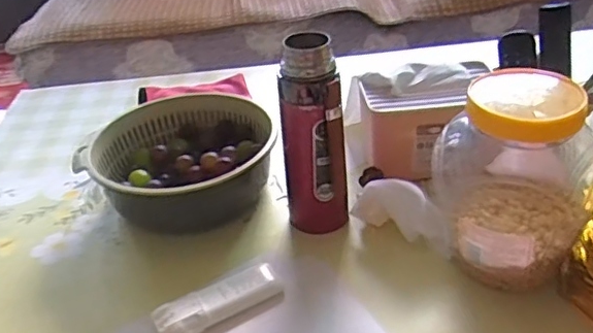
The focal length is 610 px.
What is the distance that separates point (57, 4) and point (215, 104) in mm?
1125

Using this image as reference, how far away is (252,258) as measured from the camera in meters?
0.66

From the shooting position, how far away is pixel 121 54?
4.875 feet

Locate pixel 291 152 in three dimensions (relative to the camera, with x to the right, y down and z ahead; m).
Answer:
(-0.005, -0.015, 0.642)

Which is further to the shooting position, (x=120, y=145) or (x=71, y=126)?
(x=71, y=126)

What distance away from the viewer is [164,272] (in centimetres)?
67.2

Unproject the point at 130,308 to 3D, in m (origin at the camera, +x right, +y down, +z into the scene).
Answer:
(-0.173, 0.149, 0.638)

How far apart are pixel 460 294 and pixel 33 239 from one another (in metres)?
0.48

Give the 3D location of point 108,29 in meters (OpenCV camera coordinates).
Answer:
(-0.460, -0.336, 1.477)

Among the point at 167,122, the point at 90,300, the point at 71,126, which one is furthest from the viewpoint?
the point at 71,126

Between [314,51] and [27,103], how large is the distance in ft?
2.06

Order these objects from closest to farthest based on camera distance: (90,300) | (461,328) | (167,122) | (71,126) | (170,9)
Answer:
1. (461,328)
2. (90,300)
3. (167,122)
4. (71,126)
5. (170,9)

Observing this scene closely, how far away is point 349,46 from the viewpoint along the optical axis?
1.49 m

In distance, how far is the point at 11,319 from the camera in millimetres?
617

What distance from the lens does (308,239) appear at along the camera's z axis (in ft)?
2.22

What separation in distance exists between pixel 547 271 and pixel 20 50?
1.35 m

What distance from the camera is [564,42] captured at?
716 millimetres

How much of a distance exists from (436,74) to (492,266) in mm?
278

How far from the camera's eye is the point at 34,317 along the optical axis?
0.62 meters

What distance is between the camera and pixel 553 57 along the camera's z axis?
0.73 m

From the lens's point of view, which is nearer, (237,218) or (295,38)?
(295,38)

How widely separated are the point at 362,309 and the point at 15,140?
599mm

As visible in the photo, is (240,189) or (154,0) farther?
(154,0)
